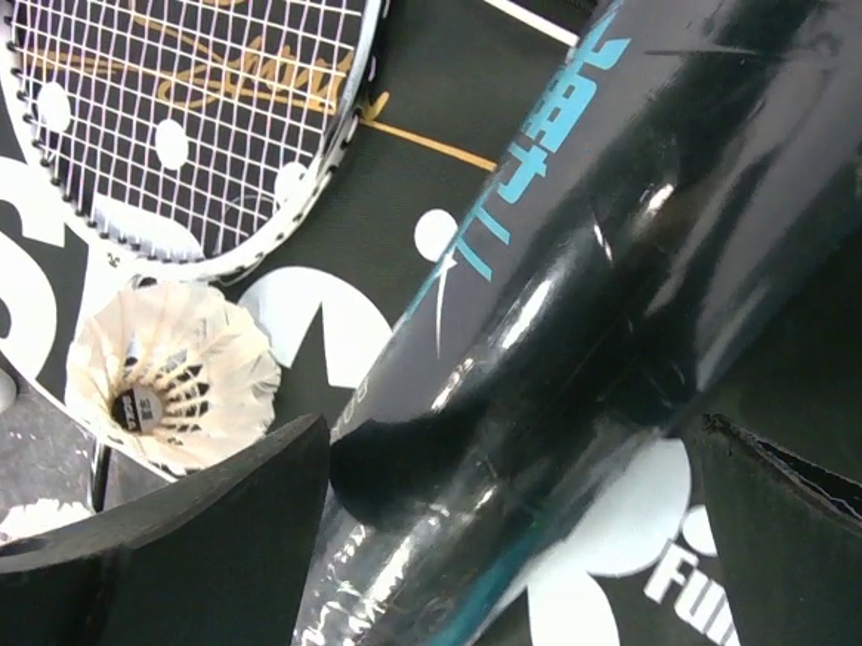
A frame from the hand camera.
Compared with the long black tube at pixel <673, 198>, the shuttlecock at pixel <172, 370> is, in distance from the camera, farther.
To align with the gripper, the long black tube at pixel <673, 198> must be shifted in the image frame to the left.
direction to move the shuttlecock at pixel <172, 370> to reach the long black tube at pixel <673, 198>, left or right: right
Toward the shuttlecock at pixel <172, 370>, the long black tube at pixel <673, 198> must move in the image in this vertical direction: down.
